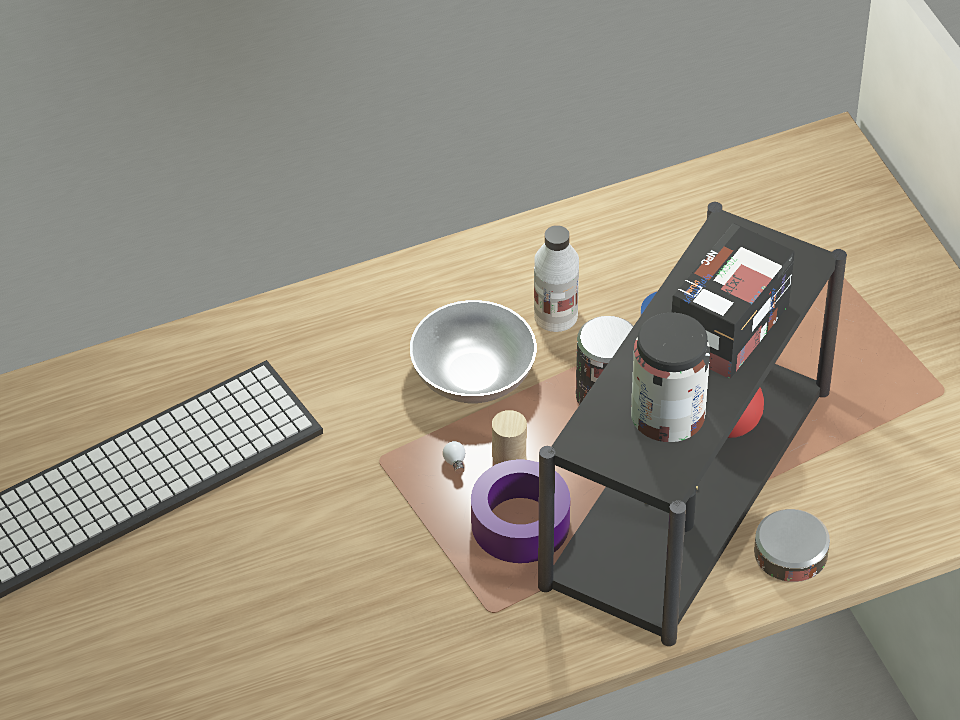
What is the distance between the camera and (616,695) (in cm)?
441.0

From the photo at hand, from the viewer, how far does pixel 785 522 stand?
133.25 inches

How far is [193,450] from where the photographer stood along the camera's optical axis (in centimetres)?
348.5

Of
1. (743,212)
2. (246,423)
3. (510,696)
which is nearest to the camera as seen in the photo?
(510,696)

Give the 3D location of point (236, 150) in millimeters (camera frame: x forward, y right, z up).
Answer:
(5164, -427, 367)

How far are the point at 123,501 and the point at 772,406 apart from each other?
77.8 centimetres

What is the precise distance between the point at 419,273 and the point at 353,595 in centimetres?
50.2

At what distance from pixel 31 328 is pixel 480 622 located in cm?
176.2

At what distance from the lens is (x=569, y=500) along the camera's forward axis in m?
3.390

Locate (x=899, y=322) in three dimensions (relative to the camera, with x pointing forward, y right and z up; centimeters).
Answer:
(362.9, 51.7, 4.6)

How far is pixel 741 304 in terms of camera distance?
10.494ft

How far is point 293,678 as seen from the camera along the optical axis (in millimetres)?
3292

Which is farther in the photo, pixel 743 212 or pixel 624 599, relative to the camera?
pixel 743 212

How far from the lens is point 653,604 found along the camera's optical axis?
10.928 feet

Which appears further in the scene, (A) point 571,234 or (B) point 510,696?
(A) point 571,234

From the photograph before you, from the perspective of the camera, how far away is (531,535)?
3357mm

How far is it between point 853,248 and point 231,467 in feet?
2.767
